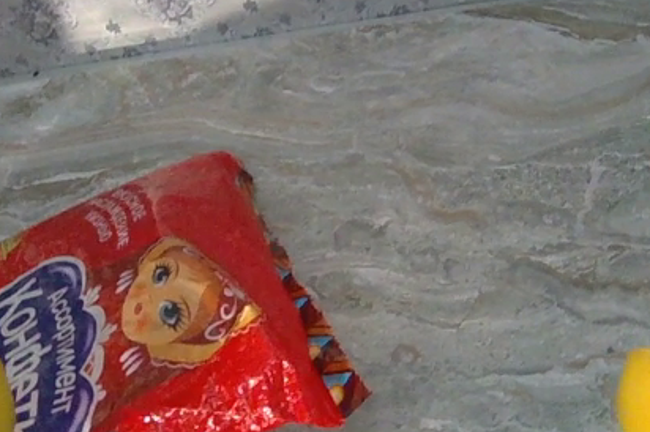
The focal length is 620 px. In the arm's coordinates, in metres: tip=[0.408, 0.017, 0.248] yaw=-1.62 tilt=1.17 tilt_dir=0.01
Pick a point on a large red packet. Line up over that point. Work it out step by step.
Large red packet: pixel (144, 314)
Spot straight below the gripper: below the picture
Error right in the picture ≈ -0.088 m
Error up in the picture ≈ 0.081 m
Picture right, in the arm's axes = (cos(yaw), sin(yaw)) = (cos(-1.62), sin(-1.62)) = (-0.049, -0.999)
Picture up, in the arm's axes = (-sin(yaw), cos(yaw)) = (0.999, -0.049)
Move = error right × picture right + error up × picture up = -0.088 × (-0.049, -0.999) + 0.081 × (0.999, -0.049) = (0.085, 0.084) m
Goal = tip + move = (0.408, 0.017) + (0.085, 0.084) = (0.493, 0.101) m
Length of the move = √(0.085² + 0.084²) = 0.120 m
Already lined up (within 0.02 m)? 0.120 ≥ 0.02, so no
